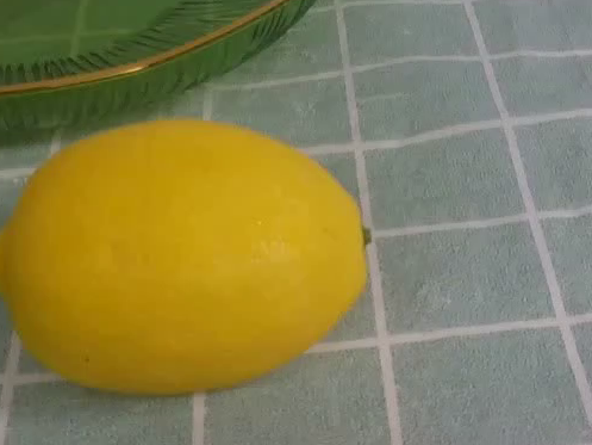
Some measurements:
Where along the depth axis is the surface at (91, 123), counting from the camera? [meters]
0.355 m.
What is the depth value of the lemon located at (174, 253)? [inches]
9.3 in.
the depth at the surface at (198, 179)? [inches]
9.6 in.
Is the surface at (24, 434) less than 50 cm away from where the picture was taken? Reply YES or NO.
YES.
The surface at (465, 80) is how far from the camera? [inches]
14.1 in.
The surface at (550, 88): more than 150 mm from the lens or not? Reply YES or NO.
YES.
